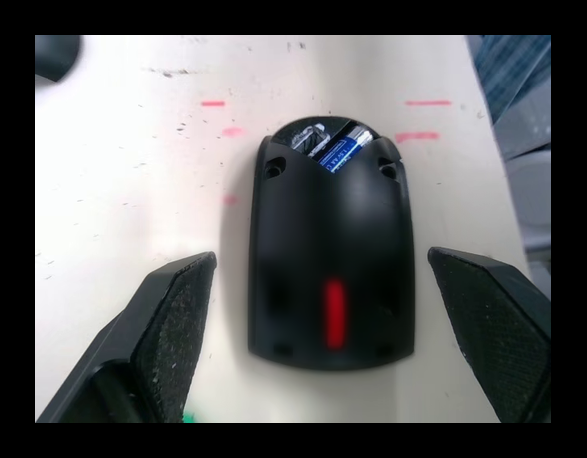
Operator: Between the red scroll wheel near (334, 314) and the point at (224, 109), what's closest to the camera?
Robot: red scroll wheel near (334, 314)
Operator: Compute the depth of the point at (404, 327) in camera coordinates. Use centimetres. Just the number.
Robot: 10.4
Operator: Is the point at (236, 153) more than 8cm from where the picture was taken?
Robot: Yes
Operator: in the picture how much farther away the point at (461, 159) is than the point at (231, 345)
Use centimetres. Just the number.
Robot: 3.2
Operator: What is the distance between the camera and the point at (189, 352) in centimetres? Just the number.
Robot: 7.5
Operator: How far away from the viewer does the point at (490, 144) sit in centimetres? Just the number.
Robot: 14.9
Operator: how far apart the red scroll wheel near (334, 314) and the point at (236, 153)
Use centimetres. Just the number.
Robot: 8.6
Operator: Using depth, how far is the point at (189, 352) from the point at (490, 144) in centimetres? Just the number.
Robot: 15.5
